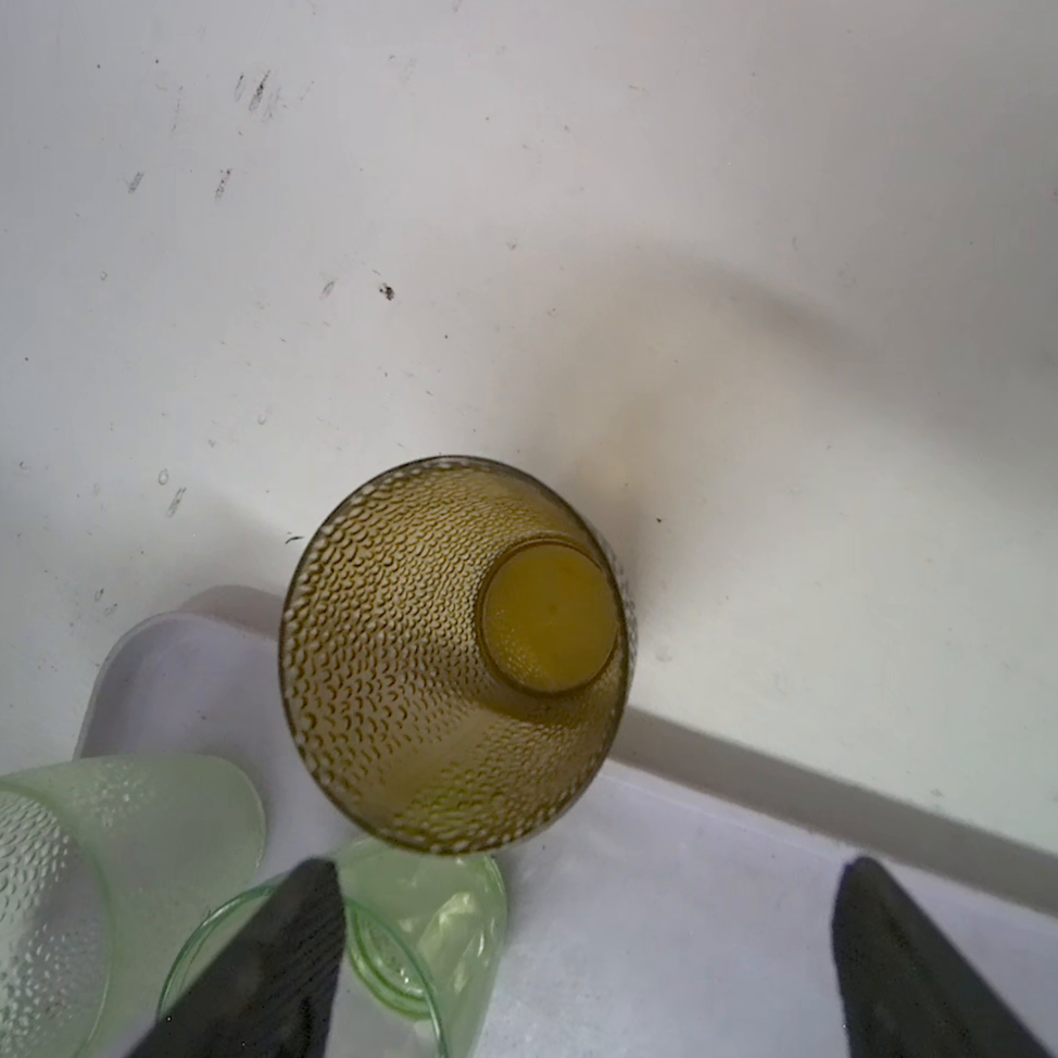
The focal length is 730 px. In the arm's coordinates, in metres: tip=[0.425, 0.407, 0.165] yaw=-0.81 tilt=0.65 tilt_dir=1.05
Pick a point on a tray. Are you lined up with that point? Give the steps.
Tray: pixel (662, 1023)
Spot straight below the gripper: (678, 714)
Offset right in the picture ≈ -0.007 m
Offset up in the picture ≈ -0.087 m
Picture right, in the arm's axes = (cos(yaw), sin(yaw)) = (cos(-0.81), sin(-0.81)) = (0.689, -0.724)
Picture up, in the arm's axes = (-sin(yaw), cos(yaw)) = (0.724, 0.689)
Move = offset right · picture right + offset up · picture up = -0.007 · (0.689, -0.724) + (-0.087) · (0.724, 0.689) = (-0.068, -0.055) m
New position = tip + move = (0.425, 0.407) + (-0.068, -0.055) = (0.357, 0.352) m
Length of the move = √((-0.068)² + (-0.055)²) = 0.087 m
Lined up (within 0.02 m)? 0.087 ≥ 0.02, so no
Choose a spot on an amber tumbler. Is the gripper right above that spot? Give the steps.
Amber tumbler: pixel (458, 639)
Spot straight below the gripper: (678, 714)
Offset right in the picture ≈ -0.068 m
Offset up in the picture ≈ 0.022 m
Picture right, in the arm's axes = (cos(yaw), sin(yaw)) = (cos(-0.81), sin(-0.81)) = (0.689, -0.724)
Picture up, in the arm's axes = (-sin(yaw), cos(yaw)) = (0.724, 0.689)
Move = offset right · picture right + offset up · picture up = -0.068 · (0.689, -0.724) + 0.022 · (0.724, 0.689) = (-0.031, 0.064) m
New position = tip + move = (0.425, 0.407) + (-0.031, 0.064) = (0.394, 0.471) m
Length of the move = √((-0.031)² + 0.064²) = 0.071 m
Lined up (within 0.02 m)? 0.071 ≥ 0.02, so no
